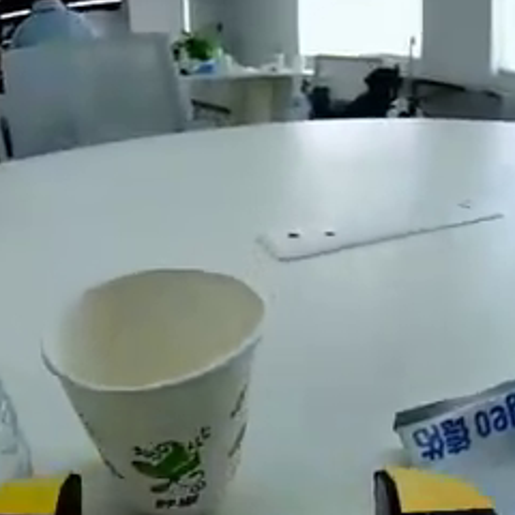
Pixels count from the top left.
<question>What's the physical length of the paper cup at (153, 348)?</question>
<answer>I'd put the paper cup at (153, 348) at 8.8 centimeters.</answer>
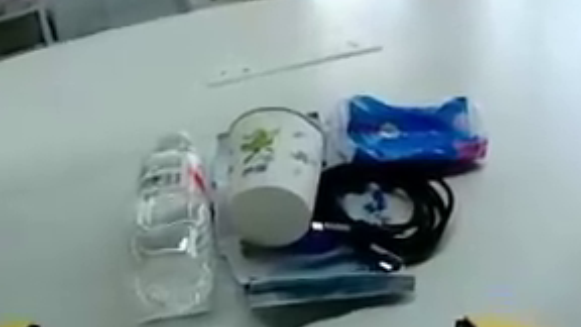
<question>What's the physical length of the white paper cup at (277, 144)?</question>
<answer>I'd put the white paper cup at (277, 144) at 9.6 centimeters.</answer>
